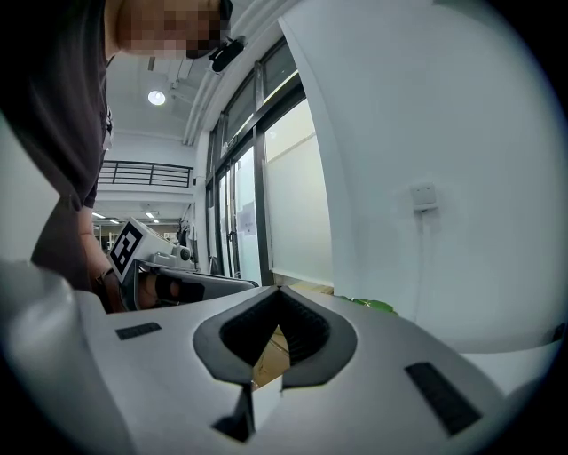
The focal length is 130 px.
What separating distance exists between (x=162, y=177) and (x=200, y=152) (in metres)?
1.64

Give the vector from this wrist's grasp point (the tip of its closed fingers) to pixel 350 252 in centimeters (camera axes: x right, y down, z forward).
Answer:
(29.2, 7.1, 40.7)

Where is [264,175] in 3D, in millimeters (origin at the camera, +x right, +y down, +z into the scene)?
(-193, -564, 1538)

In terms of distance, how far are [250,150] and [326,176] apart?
1.57 m

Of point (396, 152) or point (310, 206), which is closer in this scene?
point (396, 152)

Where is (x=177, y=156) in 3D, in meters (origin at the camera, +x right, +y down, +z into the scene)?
(-3.768, -2.415, 3.896)

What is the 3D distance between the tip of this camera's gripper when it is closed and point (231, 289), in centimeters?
4.7

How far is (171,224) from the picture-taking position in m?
3.95

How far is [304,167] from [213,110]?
389.0cm

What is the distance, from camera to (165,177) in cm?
363.2

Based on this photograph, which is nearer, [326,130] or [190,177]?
[326,130]

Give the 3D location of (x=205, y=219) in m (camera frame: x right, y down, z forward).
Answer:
(-2.145, -0.086, 3.512)

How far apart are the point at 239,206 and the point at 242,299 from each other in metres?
2.02

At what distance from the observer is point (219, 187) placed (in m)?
2.76

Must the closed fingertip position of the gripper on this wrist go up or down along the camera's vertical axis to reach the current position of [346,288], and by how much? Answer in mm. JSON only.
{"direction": "down", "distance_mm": 231}

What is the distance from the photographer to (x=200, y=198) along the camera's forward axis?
3.48m

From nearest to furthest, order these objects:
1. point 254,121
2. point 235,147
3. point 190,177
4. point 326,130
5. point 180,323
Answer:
point 180,323 → point 326,130 → point 254,121 → point 235,147 → point 190,177

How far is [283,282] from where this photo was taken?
1.40m

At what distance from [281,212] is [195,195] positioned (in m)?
3.26

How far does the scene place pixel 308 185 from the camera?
3.582 ft

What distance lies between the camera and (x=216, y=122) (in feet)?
11.03

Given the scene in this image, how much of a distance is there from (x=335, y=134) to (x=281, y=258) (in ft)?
3.81

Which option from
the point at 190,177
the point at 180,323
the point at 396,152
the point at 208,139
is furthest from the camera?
the point at 190,177

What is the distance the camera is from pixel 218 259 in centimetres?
272.6

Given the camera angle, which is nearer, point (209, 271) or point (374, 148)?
point (374, 148)

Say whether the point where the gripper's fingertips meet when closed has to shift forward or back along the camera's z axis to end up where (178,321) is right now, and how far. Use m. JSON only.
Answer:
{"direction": "back", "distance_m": 0.062}

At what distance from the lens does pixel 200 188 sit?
11.465ft
